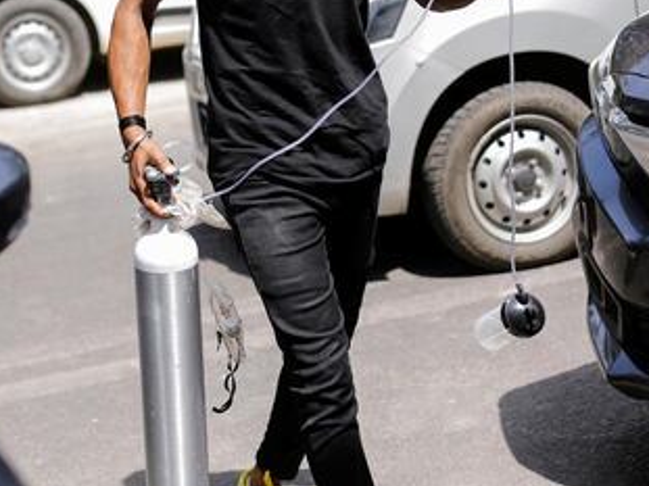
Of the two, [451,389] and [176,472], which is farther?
[451,389]

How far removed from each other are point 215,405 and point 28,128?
486 cm

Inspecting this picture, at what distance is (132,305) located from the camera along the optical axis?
274 inches

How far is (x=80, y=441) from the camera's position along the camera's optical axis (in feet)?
18.6

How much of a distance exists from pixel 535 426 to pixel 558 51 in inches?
71.9

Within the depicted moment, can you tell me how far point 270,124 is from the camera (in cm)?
420

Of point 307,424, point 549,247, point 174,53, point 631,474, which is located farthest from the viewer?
point 174,53

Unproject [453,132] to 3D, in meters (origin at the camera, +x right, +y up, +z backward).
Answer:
(0.43, 0.37, -6.73)

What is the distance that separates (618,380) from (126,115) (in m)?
1.32

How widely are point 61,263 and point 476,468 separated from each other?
2.78 metres

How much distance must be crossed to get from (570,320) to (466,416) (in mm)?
848

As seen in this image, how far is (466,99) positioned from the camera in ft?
22.3

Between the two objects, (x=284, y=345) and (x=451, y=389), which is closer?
(x=284, y=345)

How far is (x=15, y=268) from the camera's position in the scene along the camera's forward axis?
7.57 metres

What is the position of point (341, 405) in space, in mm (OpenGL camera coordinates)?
(34, -331, -4124)

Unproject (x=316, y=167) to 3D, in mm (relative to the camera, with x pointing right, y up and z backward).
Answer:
(-18, 157, -4206)

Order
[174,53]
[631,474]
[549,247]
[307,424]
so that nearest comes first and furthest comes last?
[307,424] → [631,474] → [549,247] → [174,53]

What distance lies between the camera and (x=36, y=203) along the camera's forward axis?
8.56 meters

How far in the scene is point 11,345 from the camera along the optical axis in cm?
665

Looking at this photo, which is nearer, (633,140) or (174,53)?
(633,140)

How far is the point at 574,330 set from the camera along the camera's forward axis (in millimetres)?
6226

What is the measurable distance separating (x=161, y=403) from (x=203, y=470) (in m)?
0.18

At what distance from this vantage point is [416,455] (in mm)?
5336
